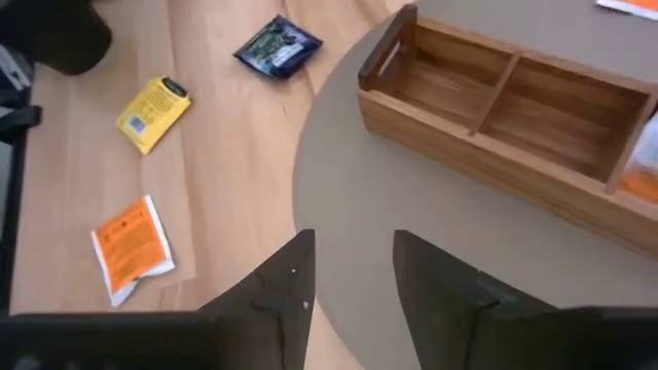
**If the camera were rotated 180 degrees about its viewing axis, would the orange-and-white packet at 131,246 appear to the left of the gripper?
[A] no [B] yes**
[A] no

**With x increasing rightward in the image, would sorting the list [the orange-and-white packet at 131,246, the green packet at 278,51] by descending x leave it unchanged?
[A] no [B] yes**
[A] no

**From the camera's view, to which side is the gripper displaced from the green packet at 278,51, left or right?
[A] left [B] right**
[B] right

**Which way should a virtual pan shift the view, right or left, so that the brown wooden tray at 528,118 drifts toward the edge?
[A] left [B] right**
[A] left

